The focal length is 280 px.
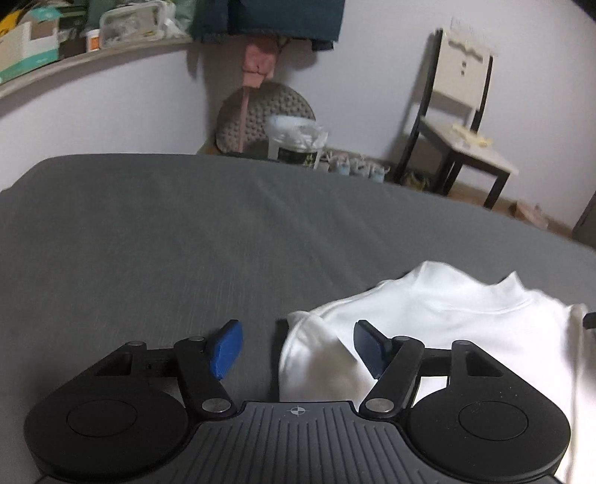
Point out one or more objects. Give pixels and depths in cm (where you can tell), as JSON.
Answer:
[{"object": "dark grey bed sheet", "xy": [194, 238], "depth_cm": 21.7}, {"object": "chair", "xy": [446, 133], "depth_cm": 107.4}, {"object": "cluttered shelf", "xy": [86, 44]}]

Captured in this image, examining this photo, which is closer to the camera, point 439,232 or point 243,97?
point 439,232

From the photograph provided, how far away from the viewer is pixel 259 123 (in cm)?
124.0

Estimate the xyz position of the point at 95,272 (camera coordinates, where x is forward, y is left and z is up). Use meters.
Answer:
(0.178, 0.152, -0.011)

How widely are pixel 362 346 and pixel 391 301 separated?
2.79 inches

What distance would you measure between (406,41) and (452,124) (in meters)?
0.520

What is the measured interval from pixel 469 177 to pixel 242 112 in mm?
1427

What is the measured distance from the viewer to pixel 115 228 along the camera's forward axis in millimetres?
212

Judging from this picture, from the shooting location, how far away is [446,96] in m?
1.203

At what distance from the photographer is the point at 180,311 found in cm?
17.2

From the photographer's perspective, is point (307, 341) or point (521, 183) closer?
point (307, 341)

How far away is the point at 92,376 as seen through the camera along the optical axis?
0.063m

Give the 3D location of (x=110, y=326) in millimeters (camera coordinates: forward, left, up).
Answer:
(154, 120, -44)

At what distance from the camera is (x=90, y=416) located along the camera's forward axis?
48mm

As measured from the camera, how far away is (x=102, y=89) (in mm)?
429

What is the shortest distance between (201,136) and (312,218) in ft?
3.862

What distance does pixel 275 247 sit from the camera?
0.223 meters

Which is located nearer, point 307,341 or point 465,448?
point 465,448
